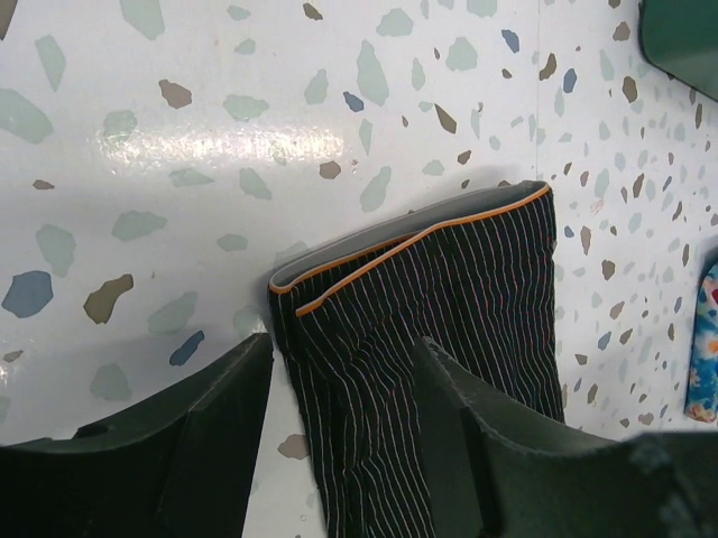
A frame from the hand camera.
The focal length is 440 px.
<question>Is the striped fabric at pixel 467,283 on the gripper's line, within 3 cm?</question>
<answer>no</answer>
<question>What is the projected distance from the fingertips to the cloth at pixel 701,398 along the approach direction?</question>
<answer>10.9 cm</answer>
<question>How far in the gripper's pointing direction does the striped fabric lie beyond the fingertips?</question>
<answer>5.7 cm</answer>
